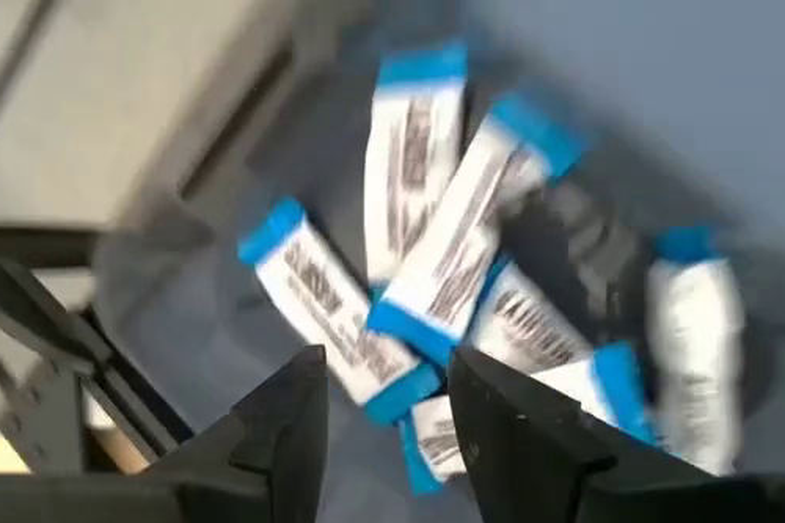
Going 200 mm along the direction the fingers point: short of the slim blue-and-white candy bar at (x=319, y=297) still? no
which way to nudge the arm for the slim blue-and-white candy bar at (x=319, y=297), left or right left
